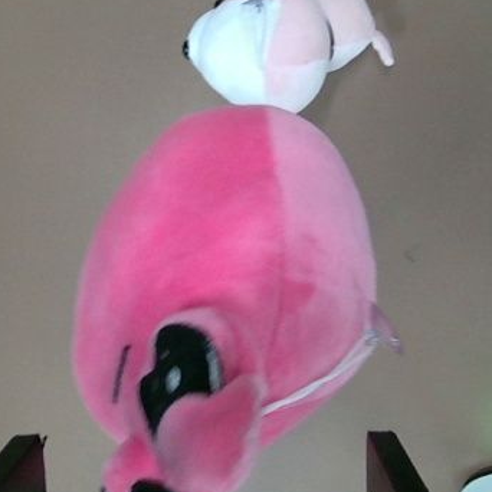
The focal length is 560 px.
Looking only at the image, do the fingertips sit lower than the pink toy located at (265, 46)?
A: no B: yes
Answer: B
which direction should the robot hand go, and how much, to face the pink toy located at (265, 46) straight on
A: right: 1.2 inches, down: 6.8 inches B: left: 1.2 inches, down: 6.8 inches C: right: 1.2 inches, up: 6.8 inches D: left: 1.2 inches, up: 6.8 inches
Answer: C
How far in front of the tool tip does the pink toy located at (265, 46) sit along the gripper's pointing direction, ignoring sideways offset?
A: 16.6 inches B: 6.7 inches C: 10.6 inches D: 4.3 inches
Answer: C
